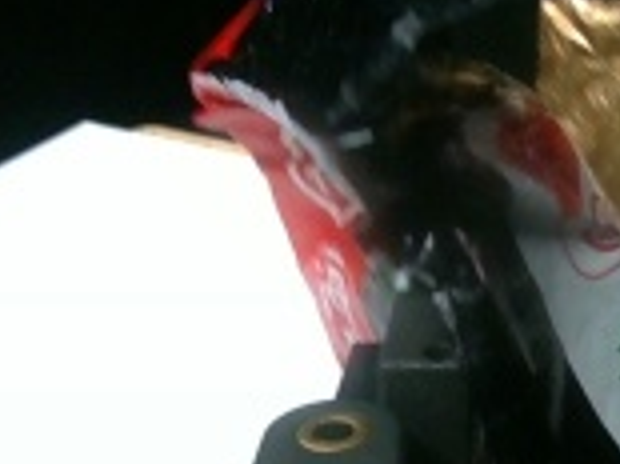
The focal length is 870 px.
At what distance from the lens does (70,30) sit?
4.889 feet

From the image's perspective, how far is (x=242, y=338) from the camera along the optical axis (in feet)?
1.416

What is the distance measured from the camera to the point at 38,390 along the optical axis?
1.473ft

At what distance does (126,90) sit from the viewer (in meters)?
1.575

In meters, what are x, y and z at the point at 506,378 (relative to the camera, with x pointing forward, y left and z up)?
(0.080, -0.019, -0.014)

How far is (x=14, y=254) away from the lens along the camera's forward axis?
1.956 ft

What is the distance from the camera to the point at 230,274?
49.0 centimetres

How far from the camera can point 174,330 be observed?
0.458 m

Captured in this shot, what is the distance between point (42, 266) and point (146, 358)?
154mm

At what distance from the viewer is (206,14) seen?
5.418 feet

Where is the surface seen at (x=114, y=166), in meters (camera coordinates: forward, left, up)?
(0.683, 0.138, 0.048)

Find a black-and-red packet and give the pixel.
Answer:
(442, 182)
